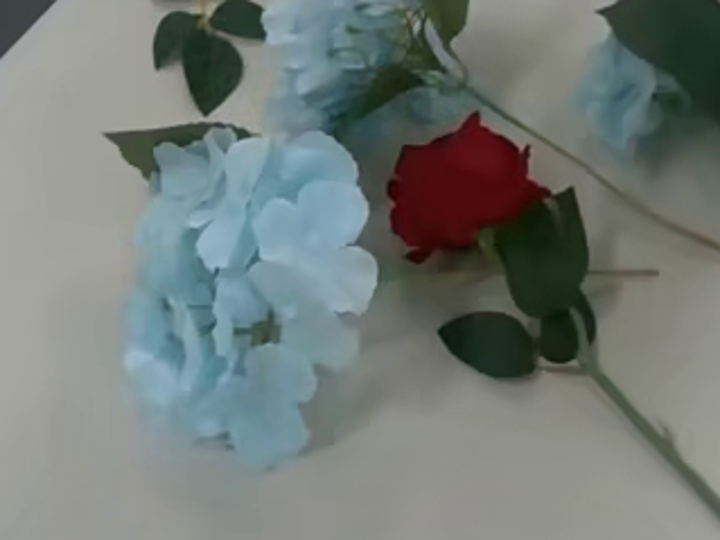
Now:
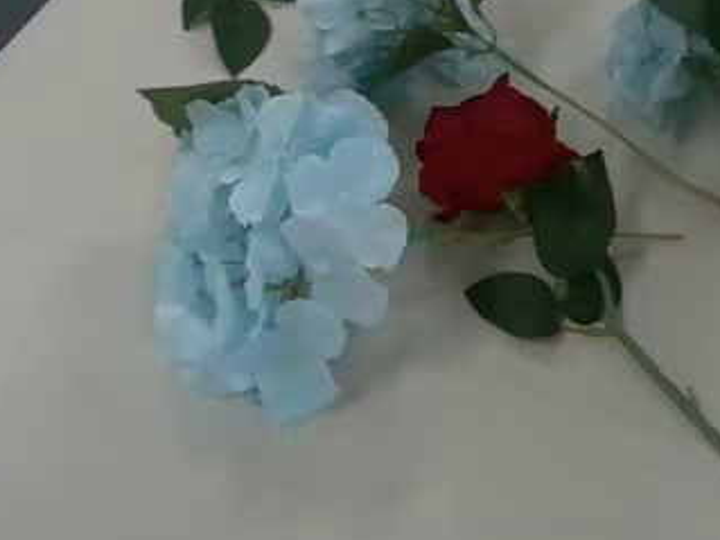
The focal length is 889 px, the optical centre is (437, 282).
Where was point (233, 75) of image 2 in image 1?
[203, 116]
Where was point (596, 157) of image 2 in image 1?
[569, 194]
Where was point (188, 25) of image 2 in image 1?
[159, 64]
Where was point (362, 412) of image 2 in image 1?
[334, 456]
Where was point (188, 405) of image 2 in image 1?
[157, 451]
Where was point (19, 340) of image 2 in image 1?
out of view
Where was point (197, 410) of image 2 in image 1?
[167, 456]
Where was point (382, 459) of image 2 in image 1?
[355, 504]
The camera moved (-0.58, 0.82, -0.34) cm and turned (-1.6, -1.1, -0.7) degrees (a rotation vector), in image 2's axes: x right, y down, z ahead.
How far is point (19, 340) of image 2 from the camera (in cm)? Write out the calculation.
Same point in image 1: out of view, so can't triangulate
Estimated depth ≈ 46.9 cm
